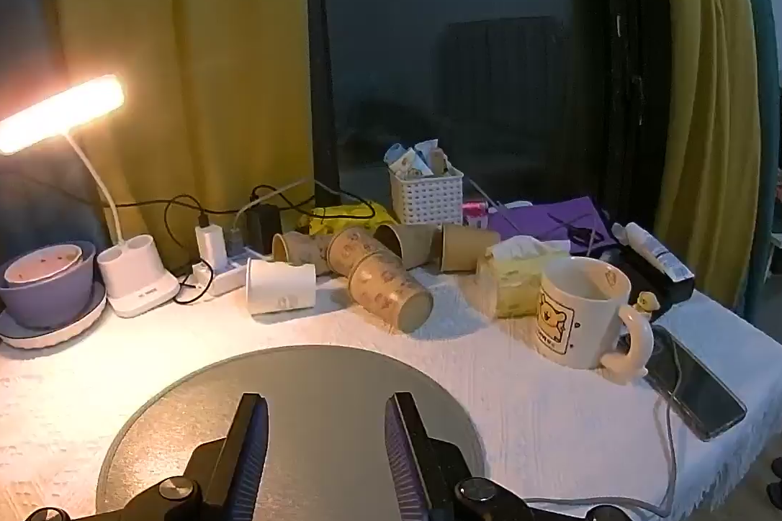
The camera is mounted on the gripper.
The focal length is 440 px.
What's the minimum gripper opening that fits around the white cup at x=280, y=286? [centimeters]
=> 8.4 centimeters
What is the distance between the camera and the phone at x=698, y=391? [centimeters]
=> 31.2 centimeters
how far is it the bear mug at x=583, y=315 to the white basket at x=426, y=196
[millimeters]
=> 330 millimeters
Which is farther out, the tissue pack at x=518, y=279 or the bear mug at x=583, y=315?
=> The tissue pack
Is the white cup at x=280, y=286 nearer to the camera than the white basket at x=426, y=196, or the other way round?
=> The white cup
